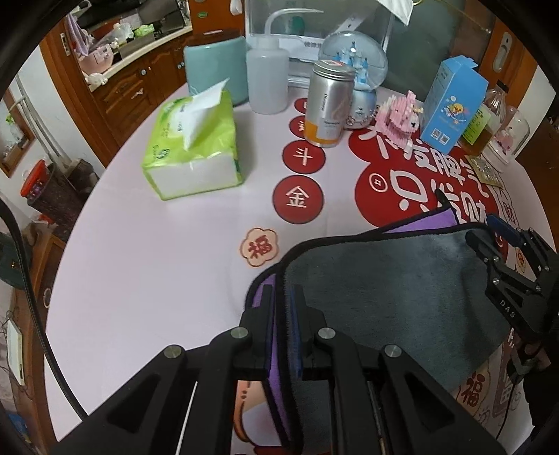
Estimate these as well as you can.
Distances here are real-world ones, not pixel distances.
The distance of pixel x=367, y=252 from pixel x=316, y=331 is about 140 mm.
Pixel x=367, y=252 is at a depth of 195 mm.
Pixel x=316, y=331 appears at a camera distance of 77 mm.
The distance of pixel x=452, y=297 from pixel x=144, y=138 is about 491 mm.
